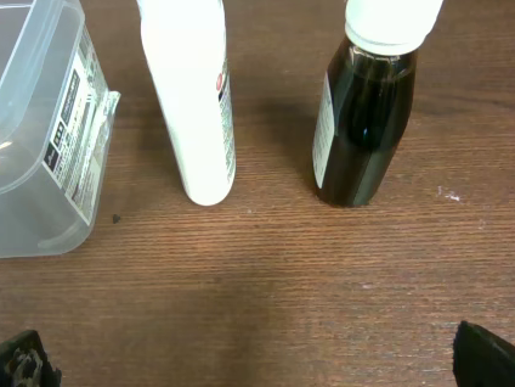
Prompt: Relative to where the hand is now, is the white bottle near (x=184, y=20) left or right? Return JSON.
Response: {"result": "left"}

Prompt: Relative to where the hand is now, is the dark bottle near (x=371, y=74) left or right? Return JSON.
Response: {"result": "right"}

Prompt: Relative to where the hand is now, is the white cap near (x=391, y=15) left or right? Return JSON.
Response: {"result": "right"}

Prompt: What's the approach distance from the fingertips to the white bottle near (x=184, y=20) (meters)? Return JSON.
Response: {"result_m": 0.070}

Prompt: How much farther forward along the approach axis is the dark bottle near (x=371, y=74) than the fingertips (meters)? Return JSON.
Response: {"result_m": 0.081}

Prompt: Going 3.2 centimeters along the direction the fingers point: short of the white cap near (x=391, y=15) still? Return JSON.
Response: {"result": true}

